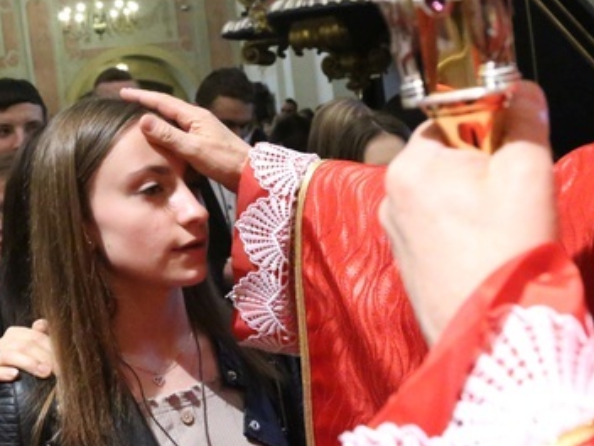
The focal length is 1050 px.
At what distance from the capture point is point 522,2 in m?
3.93

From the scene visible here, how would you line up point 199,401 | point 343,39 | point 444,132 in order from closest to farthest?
point 444,132 < point 199,401 < point 343,39

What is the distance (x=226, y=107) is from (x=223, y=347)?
2.44 meters

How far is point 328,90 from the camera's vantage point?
35.6 ft

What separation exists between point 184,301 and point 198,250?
0.27m

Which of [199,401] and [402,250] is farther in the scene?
[199,401]

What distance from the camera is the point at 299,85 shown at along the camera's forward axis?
11635 mm

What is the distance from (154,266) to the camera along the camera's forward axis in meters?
1.89

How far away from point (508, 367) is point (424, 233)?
0.14m

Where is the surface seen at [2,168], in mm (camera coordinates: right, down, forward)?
(-826, -154, 2881)

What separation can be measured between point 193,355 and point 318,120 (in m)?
1.46

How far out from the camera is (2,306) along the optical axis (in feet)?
7.02

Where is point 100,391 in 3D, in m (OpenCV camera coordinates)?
(-0.35, 0.30, 1.83)

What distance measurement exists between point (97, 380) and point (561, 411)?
1169 mm

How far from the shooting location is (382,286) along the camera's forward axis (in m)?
1.63

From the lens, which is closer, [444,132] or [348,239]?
[444,132]

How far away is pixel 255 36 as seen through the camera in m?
6.35

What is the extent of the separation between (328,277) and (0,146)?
1925 mm

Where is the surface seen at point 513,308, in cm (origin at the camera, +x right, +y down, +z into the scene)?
(17, 7, 84)

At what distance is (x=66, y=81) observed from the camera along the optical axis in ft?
51.5

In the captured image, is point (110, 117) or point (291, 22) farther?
point (291, 22)

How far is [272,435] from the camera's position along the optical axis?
198cm

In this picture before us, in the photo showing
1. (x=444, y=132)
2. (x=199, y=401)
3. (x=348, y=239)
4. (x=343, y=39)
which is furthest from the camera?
(x=343, y=39)
